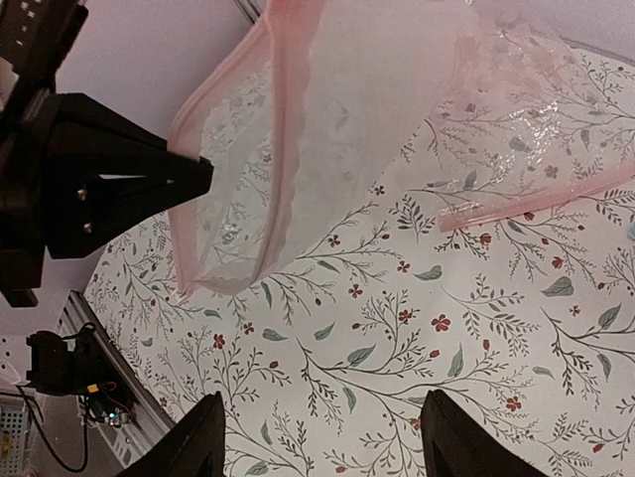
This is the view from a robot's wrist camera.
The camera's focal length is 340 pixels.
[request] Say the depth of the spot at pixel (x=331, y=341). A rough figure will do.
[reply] 33 centimeters
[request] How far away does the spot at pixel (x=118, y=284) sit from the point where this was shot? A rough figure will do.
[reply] 50 centimeters
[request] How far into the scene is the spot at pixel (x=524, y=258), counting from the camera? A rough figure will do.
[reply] 28 centimeters
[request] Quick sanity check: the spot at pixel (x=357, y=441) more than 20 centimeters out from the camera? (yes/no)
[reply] Yes
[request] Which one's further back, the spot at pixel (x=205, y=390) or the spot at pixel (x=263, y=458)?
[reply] The spot at pixel (x=205, y=390)
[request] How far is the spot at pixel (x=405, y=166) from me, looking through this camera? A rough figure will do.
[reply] 37 centimeters
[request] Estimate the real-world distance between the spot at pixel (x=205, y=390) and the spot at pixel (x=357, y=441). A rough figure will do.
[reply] 19 centimeters
